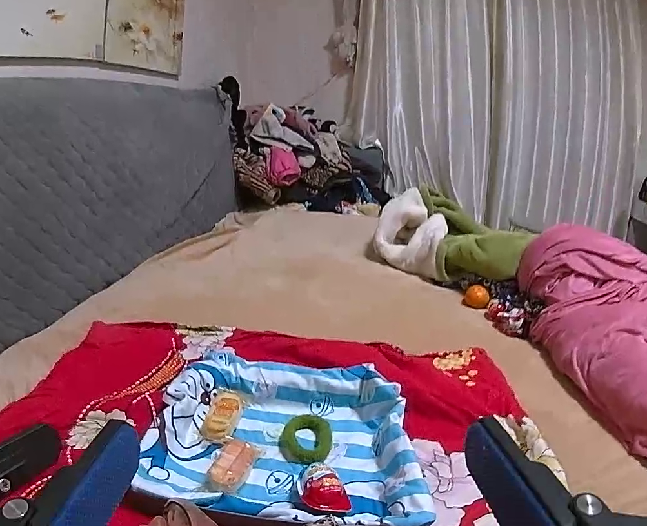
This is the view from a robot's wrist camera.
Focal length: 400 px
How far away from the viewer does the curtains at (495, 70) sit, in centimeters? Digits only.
231.2
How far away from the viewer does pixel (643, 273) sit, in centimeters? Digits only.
69.6
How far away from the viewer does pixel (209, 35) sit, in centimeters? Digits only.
190.7
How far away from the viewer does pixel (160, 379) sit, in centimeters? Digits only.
57.5
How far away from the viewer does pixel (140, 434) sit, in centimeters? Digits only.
46.5
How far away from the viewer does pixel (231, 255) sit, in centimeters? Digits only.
120.2
